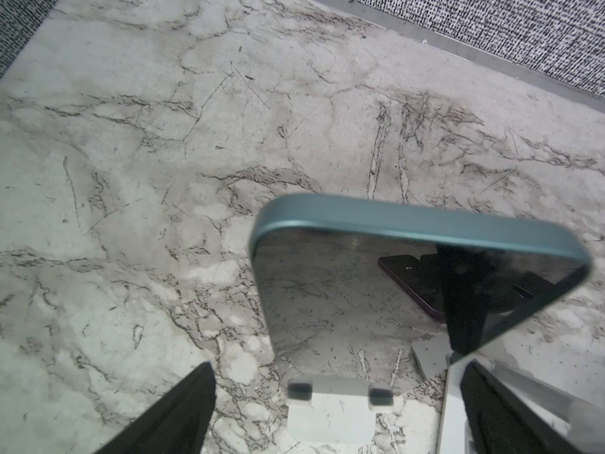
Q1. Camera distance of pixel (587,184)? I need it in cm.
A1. Depth: 21.5 cm.

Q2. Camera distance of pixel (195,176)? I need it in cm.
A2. Depth: 23.7 cm.

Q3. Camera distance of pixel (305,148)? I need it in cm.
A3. Depth: 23.8 cm.

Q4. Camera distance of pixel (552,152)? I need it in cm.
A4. Depth: 22.4 cm.

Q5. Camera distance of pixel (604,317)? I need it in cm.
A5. Depth: 19.0 cm.

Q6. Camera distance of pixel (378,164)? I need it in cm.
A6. Depth: 23.1 cm.

